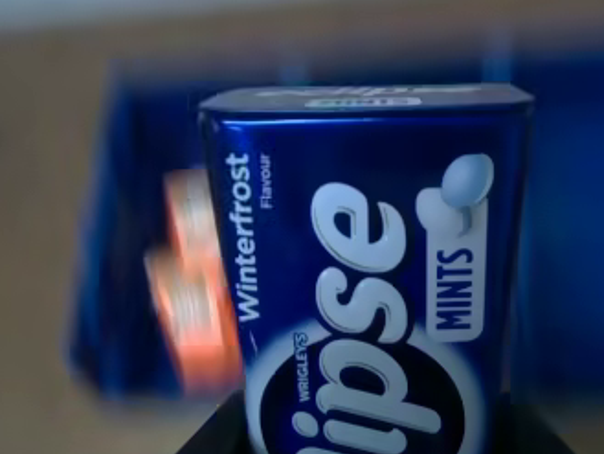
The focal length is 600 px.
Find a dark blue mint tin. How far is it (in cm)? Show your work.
Pixel: (366, 175)
Opposite edges: (235, 309), (509, 309)
Span in pixels = 509 - 235 = 274 px
Actual span ≈ 3.0 cm
Depth = focal length * actual span / span in pixels = 600 * 3.0 / 274 = 6.6 cm
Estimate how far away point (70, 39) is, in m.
0.421
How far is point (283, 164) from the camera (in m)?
0.061
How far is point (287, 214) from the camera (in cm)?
6.2
